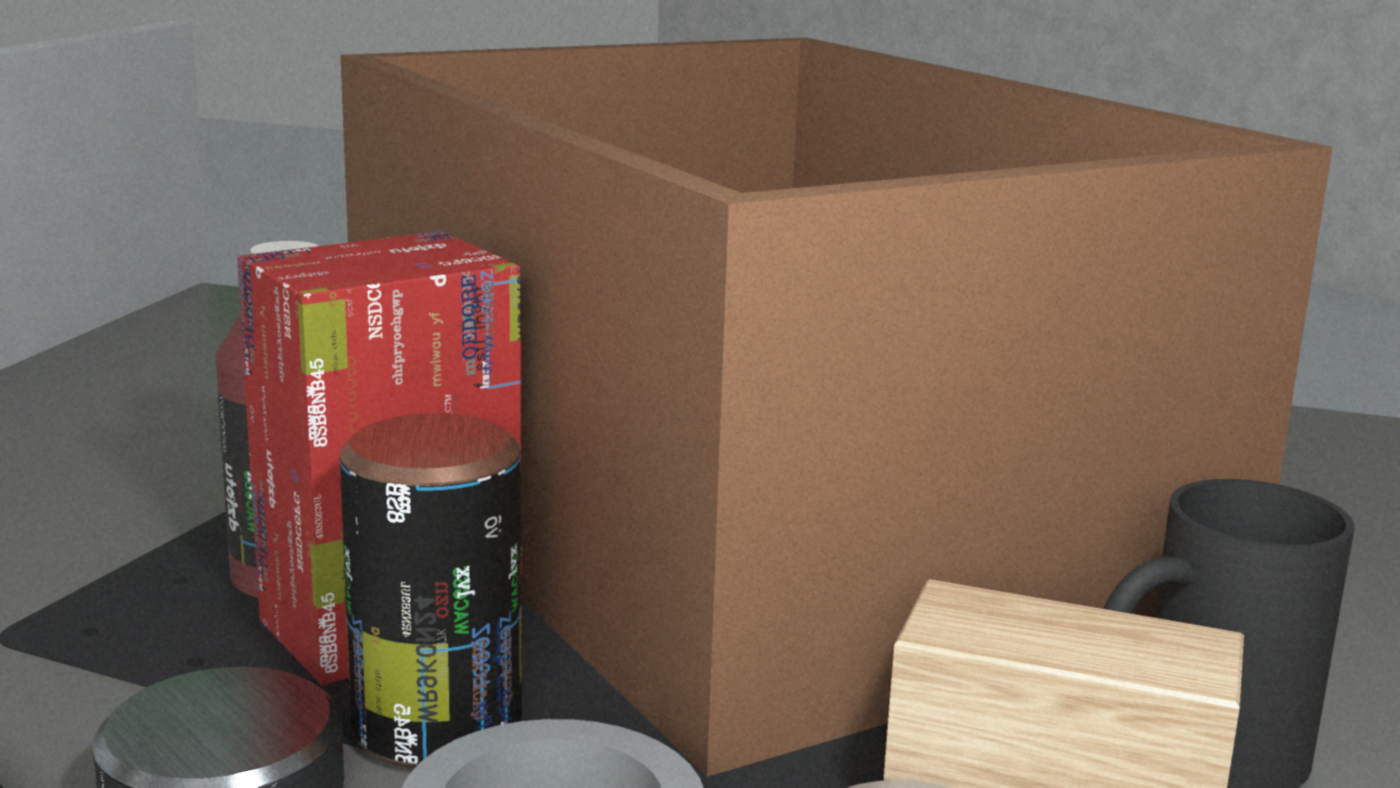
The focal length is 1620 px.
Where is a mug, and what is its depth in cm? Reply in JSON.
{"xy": [1257, 605], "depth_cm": 58.5}
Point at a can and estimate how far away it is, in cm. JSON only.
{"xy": [431, 581], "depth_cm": 58.0}
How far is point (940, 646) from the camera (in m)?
0.538
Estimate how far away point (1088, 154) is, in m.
0.792
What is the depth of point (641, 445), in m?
0.620
